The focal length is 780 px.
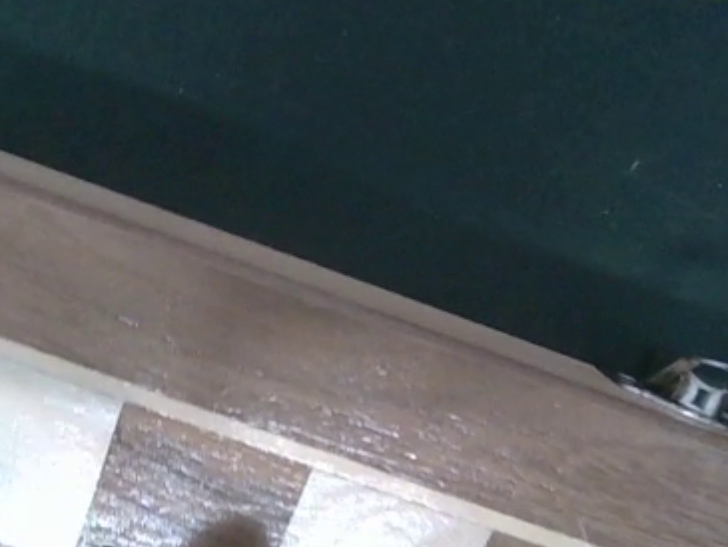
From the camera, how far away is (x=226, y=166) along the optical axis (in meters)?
0.13

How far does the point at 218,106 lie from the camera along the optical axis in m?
0.13

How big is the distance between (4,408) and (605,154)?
107mm

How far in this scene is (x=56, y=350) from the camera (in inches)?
4.41

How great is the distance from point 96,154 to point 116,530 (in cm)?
6.3

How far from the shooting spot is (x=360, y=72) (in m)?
0.13

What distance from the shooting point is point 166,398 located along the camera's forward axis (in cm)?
11.5

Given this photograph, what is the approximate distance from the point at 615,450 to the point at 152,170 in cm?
8.8

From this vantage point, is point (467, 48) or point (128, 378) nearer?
point (128, 378)

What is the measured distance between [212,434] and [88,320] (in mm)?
25

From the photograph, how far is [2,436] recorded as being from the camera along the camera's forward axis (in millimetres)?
114

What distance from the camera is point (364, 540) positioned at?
0.12m

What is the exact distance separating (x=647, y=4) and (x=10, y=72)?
106 mm

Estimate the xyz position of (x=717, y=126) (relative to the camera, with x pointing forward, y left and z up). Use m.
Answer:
(0.141, -0.059, 0.025)

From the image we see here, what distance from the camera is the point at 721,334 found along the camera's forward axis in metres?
0.15

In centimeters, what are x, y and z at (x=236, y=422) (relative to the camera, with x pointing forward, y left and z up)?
(11.7, 2.0, -2.3)

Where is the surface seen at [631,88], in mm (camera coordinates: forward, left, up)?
(138, -44, 31)

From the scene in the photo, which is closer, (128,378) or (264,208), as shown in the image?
(128,378)

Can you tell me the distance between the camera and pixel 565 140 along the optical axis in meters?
0.14

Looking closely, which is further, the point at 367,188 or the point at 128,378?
the point at 367,188

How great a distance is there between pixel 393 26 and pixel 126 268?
0.06m
